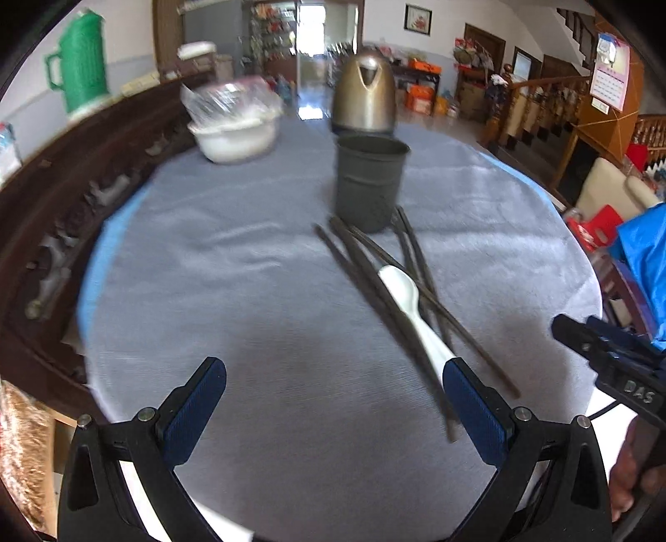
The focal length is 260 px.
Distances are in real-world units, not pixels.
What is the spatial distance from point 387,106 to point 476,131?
395.9 centimetres

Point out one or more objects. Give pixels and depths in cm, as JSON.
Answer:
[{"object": "spoon", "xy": [410, 306], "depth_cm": 22.5}, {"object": "tablecloth", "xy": [249, 292], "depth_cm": 24.0}]

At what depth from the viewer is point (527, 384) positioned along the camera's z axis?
0.189 metres

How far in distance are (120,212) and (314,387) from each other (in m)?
0.432

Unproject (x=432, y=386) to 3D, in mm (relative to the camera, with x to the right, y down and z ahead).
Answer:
(84, 84, 192)

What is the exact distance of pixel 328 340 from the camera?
8.45 inches

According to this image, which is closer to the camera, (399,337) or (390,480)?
(390,480)

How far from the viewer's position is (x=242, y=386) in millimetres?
185

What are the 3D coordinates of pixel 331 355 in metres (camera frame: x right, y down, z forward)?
(0.000, 0.057, 0.207)

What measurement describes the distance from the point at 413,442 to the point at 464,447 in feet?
0.153

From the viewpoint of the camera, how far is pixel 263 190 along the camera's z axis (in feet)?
1.154

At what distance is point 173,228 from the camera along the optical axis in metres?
0.295

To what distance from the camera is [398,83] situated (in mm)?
3022

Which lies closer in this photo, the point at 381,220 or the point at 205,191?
the point at 381,220

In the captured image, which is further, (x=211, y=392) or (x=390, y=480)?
(x=390, y=480)

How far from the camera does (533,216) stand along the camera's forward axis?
363 mm

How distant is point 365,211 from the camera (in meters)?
0.264

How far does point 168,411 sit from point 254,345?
0.142 metres
